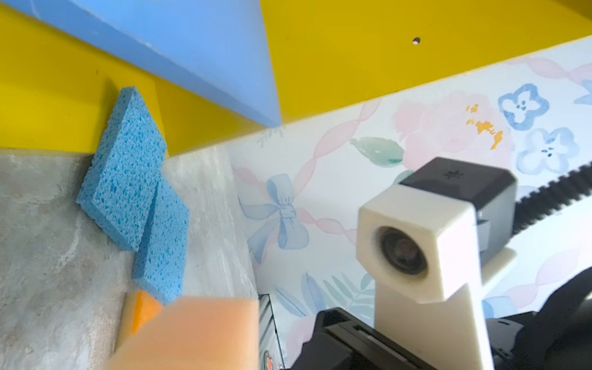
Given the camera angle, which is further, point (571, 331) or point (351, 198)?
point (351, 198)

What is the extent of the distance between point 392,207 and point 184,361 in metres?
0.10

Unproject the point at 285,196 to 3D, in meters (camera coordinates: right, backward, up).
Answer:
(-0.027, -0.777, -0.024)

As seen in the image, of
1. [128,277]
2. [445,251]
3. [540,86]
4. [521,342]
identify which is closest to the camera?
[445,251]

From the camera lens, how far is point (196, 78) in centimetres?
18.2

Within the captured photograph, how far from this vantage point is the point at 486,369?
17.1 cm

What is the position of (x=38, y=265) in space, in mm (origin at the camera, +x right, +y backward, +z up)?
(-169, -215, -49)

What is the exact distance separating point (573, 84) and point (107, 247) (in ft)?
2.31

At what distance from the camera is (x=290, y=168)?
2.528 ft

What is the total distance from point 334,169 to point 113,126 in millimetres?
508

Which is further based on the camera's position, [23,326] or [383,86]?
[383,86]

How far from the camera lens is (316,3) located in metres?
0.40

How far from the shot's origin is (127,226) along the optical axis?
0.30 m

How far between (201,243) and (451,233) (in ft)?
1.34

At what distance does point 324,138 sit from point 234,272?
29.7cm

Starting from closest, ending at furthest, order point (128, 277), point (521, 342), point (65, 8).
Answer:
point (65, 8) → point (521, 342) → point (128, 277)

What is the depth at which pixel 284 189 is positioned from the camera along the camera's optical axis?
776 millimetres

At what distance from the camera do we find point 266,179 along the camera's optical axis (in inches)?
30.67

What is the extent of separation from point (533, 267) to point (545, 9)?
46.5cm

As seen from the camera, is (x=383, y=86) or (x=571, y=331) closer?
(x=571, y=331)

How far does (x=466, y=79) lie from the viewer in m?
0.72

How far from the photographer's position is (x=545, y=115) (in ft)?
2.34

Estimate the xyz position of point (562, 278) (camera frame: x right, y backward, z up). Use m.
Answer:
(0.396, -0.724, -0.142)
